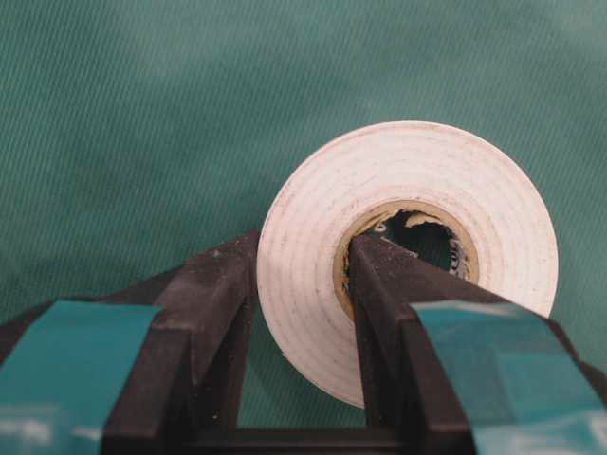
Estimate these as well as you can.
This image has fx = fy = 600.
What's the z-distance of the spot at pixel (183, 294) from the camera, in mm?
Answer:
Approx. 85 mm
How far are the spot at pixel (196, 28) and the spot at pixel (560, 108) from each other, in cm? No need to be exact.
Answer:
Approx. 10 cm
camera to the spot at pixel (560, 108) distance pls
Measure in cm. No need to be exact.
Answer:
Approx. 16 cm
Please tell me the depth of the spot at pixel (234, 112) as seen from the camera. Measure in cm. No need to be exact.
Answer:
Approx. 17 cm
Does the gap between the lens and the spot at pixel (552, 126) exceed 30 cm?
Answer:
No
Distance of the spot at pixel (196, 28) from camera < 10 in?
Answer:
Yes
